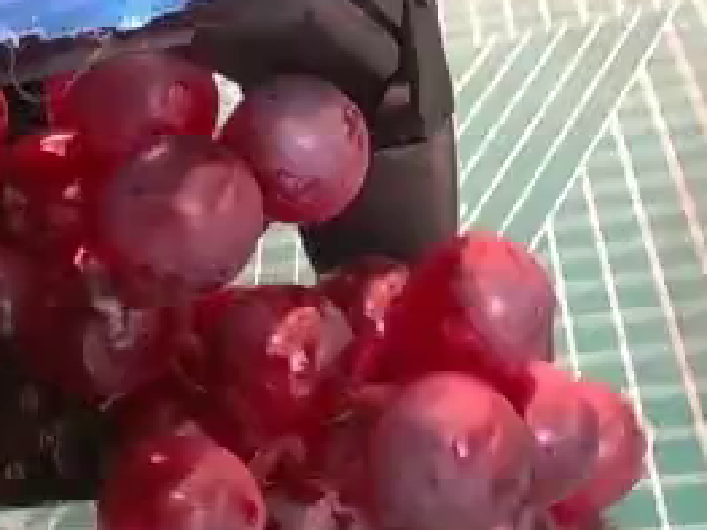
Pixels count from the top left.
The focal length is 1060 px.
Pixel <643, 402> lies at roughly 21.1 cm from the camera.
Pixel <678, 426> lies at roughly 20.5 cm from the camera.
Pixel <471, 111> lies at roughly 29.6 cm from the camera.
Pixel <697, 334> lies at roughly 22.1 cm from the camera.
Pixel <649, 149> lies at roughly 26.7 cm from the camera.
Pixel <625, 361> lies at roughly 21.9 cm from the camera.
